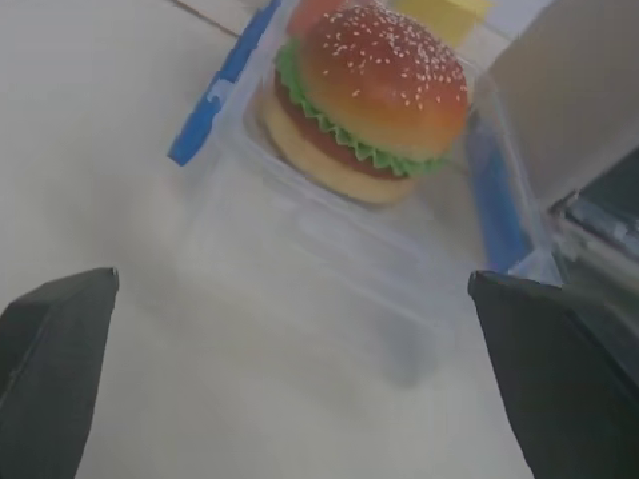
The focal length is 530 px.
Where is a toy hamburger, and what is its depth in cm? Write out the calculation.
Position in the image: (364, 104)
Edges: (284, 46), (443, 153)
Size in the image = √((443 - 284)² + (153 - 46)²) = 192 px
Actual size ≈ 8.7 cm
Depth = focal length · actual size / size in the image = 530 · 8.7 / 192 = 24.0 cm
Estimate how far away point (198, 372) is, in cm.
15.0
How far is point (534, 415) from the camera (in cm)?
8.0
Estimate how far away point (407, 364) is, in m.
0.186
